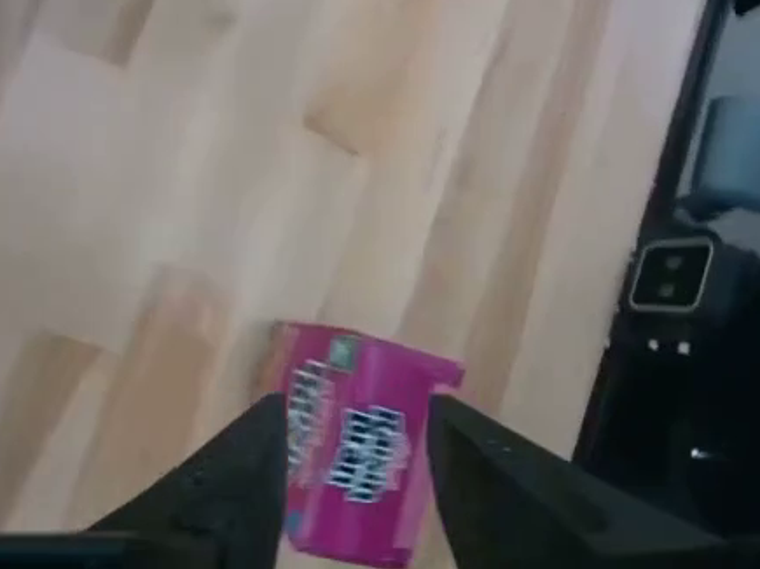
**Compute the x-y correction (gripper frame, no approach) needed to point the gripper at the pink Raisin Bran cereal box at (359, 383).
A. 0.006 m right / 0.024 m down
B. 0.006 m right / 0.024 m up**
A. 0.006 m right / 0.024 m down

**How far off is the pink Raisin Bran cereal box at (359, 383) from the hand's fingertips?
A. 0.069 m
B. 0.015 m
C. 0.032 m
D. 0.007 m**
A. 0.069 m

